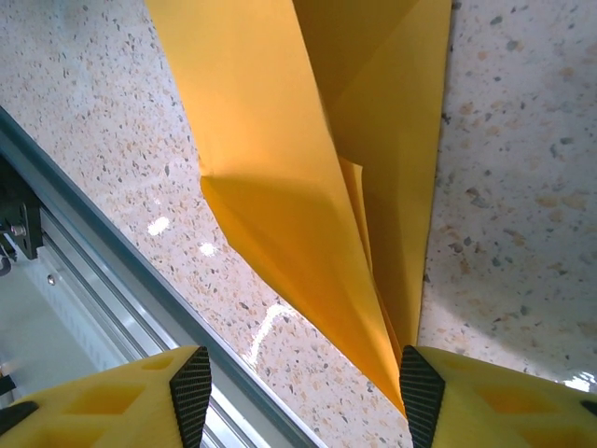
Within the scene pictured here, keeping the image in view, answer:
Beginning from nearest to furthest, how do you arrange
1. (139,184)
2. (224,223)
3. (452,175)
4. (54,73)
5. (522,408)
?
(522,408)
(452,175)
(224,223)
(139,184)
(54,73)

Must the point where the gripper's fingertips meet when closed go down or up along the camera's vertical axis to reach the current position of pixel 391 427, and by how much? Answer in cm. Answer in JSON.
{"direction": "down", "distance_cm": 3.9}

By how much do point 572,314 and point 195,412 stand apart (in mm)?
92

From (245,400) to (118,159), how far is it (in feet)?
0.48

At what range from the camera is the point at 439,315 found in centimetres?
10.9

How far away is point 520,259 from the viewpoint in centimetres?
9.1

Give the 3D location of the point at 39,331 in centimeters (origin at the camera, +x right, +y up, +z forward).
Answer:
(-29.0, -11.6, 40.2)

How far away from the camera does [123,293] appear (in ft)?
0.81

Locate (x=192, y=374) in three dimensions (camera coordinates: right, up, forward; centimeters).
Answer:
(-2.4, -3.2, 8.0)

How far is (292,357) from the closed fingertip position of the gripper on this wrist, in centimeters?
6.6

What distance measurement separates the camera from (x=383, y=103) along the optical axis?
0.10 m

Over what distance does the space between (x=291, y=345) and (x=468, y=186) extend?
9.7 cm

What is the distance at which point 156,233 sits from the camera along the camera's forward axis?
0.642 feet

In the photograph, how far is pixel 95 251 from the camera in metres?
0.26

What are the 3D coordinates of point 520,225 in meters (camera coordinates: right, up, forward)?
(0.054, 0.001, 0.089)

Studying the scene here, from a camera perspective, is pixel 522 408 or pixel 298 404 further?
pixel 298 404

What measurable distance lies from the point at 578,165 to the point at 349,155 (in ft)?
0.18

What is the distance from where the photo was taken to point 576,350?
0.09 meters

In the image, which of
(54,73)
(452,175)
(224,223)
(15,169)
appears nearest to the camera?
(452,175)

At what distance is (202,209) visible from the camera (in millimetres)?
164

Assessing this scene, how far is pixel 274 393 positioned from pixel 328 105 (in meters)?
0.13

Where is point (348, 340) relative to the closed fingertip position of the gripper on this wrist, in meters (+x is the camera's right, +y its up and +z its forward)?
(0.015, -0.002, 0.027)

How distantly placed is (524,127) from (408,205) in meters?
0.03

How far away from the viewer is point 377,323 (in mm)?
109

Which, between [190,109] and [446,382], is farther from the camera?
[190,109]

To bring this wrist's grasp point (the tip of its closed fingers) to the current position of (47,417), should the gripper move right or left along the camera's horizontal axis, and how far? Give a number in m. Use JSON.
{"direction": "left", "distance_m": 0.042}

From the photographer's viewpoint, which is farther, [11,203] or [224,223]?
[11,203]
